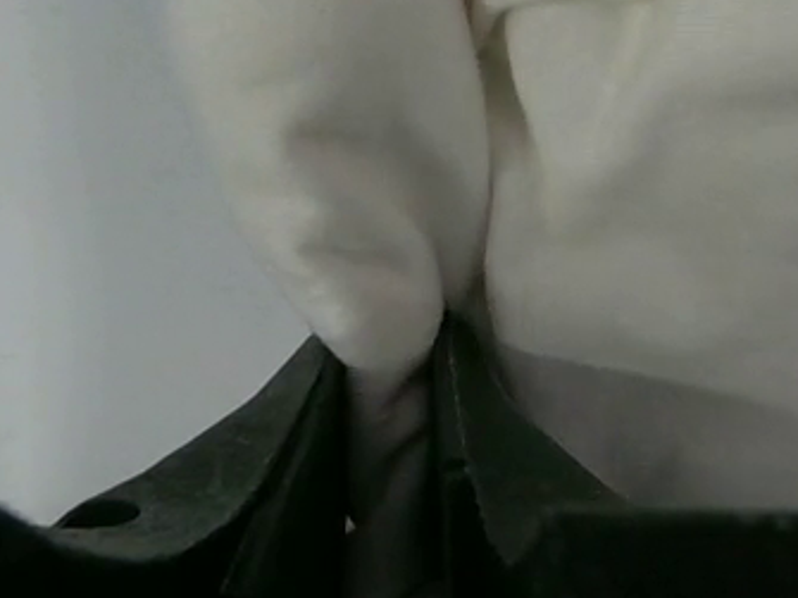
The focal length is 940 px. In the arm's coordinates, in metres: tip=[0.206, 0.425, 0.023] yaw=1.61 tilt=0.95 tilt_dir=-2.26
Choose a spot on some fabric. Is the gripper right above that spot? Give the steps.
Fabric: at (699, 17)
Spot straight below the gripper: (444, 326)
Gap right in the image ≈ 0.047 m
Gap up in the image ≈ 0.053 m
Image right, in the arm's axes = (cos(yaw), sin(yaw)) = (cos(1.61), sin(1.61)) = (-0.039, 0.999)
Image up, in the arm's axes = (-sin(yaw), cos(yaw)) = (-0.999, -0.039)
Move = gap right * image right + gap up * image up = 0.047 * (-0.039, 0.999) + 0.053 * (-0.999, -0.039) = (-0.055, 0.045) m
New position = tip + move = (0.206, 0.425) + (-0.055, 0.045) = (0.151, 0.470) m
Distance to move = sqrt((-0.055)^2 + 0.045^2) = 0.071 m
Lined up (within 0.02 m)? 0.071 >= 0.02, so no
